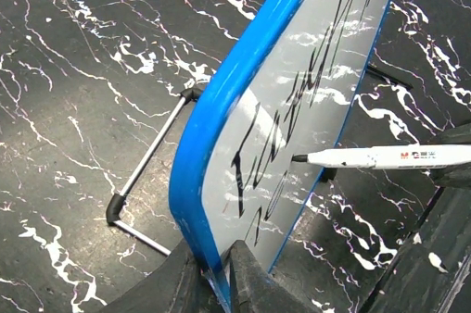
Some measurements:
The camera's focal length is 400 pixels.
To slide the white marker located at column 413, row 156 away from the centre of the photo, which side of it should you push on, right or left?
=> left
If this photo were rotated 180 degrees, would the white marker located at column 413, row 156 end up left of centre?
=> yes
